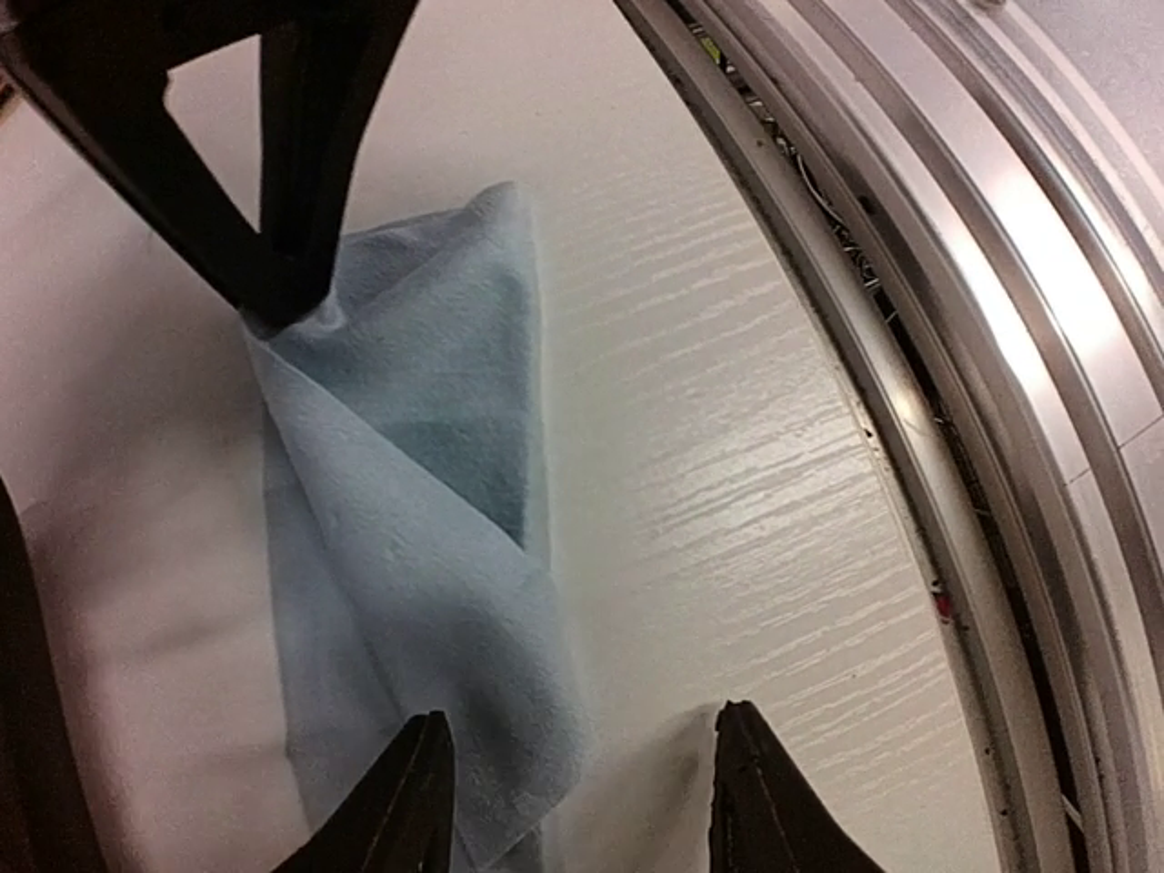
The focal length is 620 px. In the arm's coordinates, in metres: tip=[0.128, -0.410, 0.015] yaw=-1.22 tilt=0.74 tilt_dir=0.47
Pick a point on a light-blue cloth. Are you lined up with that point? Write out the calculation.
Light-blue cloth: pixel (406, 508)
Going straight down, the gripper lands at: (568, 736)
Offset right in the image ≈ -0.029 m
Offset up in the image ≈ 0.042 m
Image right, in the arm's axes = (cos(yaw), sin(yaw)) = (cos(-1.22), sin(-1.22)) = (0.344, -0.939)
Image up, in the arm's axes = (-sin(yaw), cos(yaw)) = (0.939, 0.344)
Move = offset right · image right + offset up · image up = -0.029 · (0.344, -0.939) + 0.042 · (0.939, 0.344) = (0.029, 0.042) m
New position = tip + move = (0.128, -0.410) + (0.029, 0.042) = (0.157, -0.368) m
Length of the move = √(0.029² + 0.042²) = 0.051 m
Lined up (within 0.02 m)? 0.051 ≥ 0.02, so no
